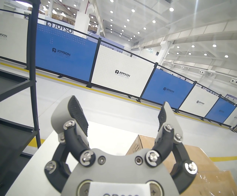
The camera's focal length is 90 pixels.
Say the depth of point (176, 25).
That's 226.8 inches.
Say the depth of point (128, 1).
That's 207.9 inches.
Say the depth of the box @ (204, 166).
That's 10.7 inches.
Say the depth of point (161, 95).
That's 109.0 inches.
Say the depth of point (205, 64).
That's 234.9 inches.
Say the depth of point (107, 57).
That's 81.4 inches.
